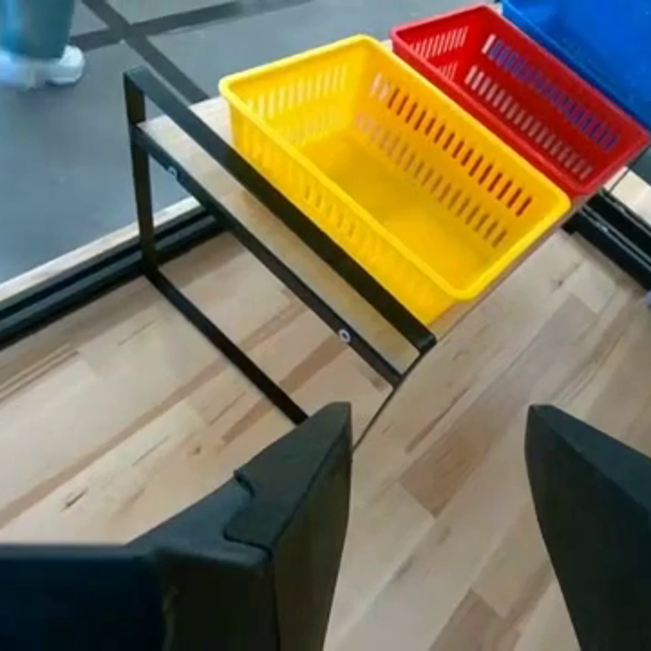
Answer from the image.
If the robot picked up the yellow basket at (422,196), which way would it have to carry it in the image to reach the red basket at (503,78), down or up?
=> up
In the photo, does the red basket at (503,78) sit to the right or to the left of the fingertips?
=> right
